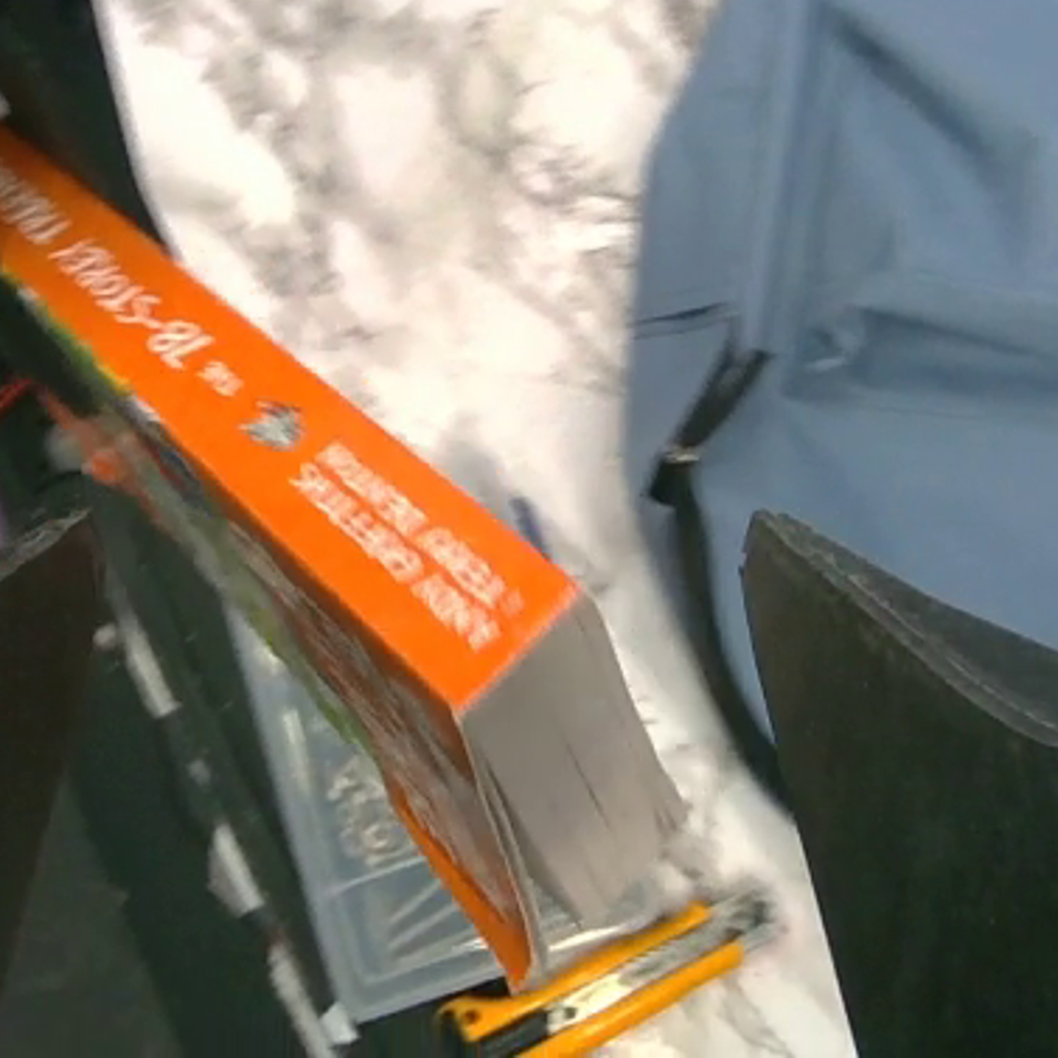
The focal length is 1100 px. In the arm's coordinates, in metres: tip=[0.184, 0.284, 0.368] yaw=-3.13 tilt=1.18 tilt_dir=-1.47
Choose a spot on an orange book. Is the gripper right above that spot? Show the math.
Orange book: at (284, 456)
Going straight down, the gripper lands at: (417, 536)
Gap right in the image ≈ -0.021 m
Gap up in the image ≈ 0.013 m
Image right, in the arm's axes = (cos(yaw), sin(yaw)) = (cos(-3.13), sin(-3.13)) = (-1.000, -0.012)
Image up, in the arm's axes = (-sin(yaw), cos(yaw)) = (0.012, -1.000)
Move = gap right × image right + gap up × image up = -0.021 × (-1.000, -0.012) + 0.013 × (0.012, -1.000) = (0.021, -0.013) m
Target = tip + move = (0.184, 0.284) + (0.021, -0.013) = (0.205, 0.271) m
Length of the move = √(0.021² + (-0.013)²) = 0.025 m
Lined up (within 0.02 m)? 0.025 ≥ 0.02, so no
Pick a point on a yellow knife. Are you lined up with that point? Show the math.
Yellow knife: at (607, 975)
Going straight down, the gripper lands at: (417, 536)
Gap right in the image ≈ -0.014 m (measured parallel to the ground, though from here the point appears right of the landing spot)
Gap up in the image ≈ -0.121 m
Image right, in the arm's axes = (cos(yaw), sin(yaw)) = (cos(-3.13), sin(-3.13)) = (-1.000, -0.012)
Image up, in the arm's axes = (-sin(yaw), cos(yaw)) = (0.012, -1.000)
Move = gap right × image right + gap up × image up = -0.014 × (-1.000, -0.012) + (-0.121) × (0.012, -1.000) = (0.013, 0.121) m
Target = tip + move = (0.184, 0.284) + (0.013, 0.121) = (0.197, 0.405) m
Length of the move = √(0.013² + 0.121²) = 0.122 m
Lined up (within 0.02 m)? 0.122 ≥ 0.02, so no
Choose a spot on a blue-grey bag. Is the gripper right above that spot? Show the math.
Blue-grey bag: at (1042, 245)
Going straight down, the gripper lands at: (417, 536)
Gap right in the image ≈ 0.161 m
Gap up in the image ≈ 0.133 m
Image right, in the arm's axes = (cos(yaw), sin(yaw)) = (cos(-3.13), sin(-3.13)) = (-1.000, -0.012)
Image up, in the arm's axes = (-sin(yaw), cos(yaw)) = (0.012, -1.000)
Move = gap right × image right + gap up × image up = 0.161 × (-1.000, -0.012) + 0.133 × (0.012, -1.000) = (-0.159, -0.135) m
Target = tip + move = (0.184, 0.284) + (-0.159, -0.135) = (0.025, 0.149) m
Length of the move = √((-0.159)² + (-0.135)²) = 0.209 m
Lined up (within 0.02 m)? 0.209 ≥ 0.02, so no
